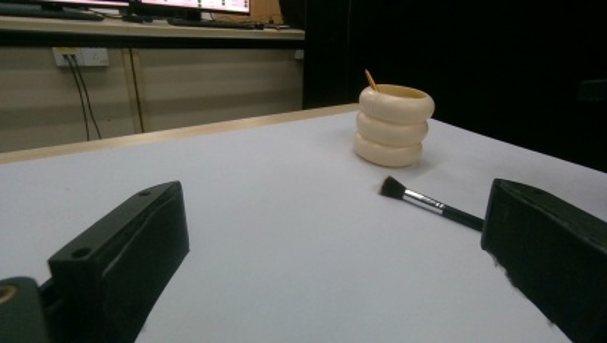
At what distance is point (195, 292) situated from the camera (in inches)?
8.70

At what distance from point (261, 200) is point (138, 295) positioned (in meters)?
0.269

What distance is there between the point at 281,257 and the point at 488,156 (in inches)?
16.65

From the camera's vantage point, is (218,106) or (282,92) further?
(282,92)

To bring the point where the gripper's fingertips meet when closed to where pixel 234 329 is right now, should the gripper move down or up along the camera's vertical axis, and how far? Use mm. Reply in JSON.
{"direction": "down", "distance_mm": 95}

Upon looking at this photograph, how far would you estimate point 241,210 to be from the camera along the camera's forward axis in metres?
0.315

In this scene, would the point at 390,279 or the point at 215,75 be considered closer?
the point at 390,279

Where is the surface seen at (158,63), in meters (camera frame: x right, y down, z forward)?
(-0.665, -0.498, 1.423)

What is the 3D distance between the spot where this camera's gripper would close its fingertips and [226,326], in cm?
14.1

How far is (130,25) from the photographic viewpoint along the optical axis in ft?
4.335

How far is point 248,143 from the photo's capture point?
0.473 meters

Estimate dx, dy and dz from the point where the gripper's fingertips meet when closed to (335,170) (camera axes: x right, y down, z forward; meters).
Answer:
(0.034, -0.007, 0.303)

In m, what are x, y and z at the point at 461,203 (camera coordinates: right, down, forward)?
(0.190, 0.039, 0.368)

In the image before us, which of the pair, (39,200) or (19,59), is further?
(19,59)

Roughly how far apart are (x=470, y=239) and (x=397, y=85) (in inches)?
44.62

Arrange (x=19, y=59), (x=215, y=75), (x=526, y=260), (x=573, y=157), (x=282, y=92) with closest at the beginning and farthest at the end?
(x=526, y=260), (x=573, y=157), (x=19, y=59), (x=215, y=75), (x=282, y=92)

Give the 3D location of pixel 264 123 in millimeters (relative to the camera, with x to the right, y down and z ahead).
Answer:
(-75, -94, 611)

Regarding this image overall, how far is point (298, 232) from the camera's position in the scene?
0.293 meters

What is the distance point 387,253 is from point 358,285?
0.165 ft

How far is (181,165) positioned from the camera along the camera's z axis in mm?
390

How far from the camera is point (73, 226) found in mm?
270

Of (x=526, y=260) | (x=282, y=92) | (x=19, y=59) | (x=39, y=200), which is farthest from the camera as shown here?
(x=282, y=92)

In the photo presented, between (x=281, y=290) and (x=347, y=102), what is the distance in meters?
1.507

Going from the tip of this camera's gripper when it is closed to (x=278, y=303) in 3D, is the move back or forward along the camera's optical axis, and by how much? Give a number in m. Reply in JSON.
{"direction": "forward", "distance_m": 0.107}

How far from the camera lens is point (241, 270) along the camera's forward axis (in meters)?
0.243

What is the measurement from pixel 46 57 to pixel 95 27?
0.215 m

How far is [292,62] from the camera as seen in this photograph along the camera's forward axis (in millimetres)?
1886
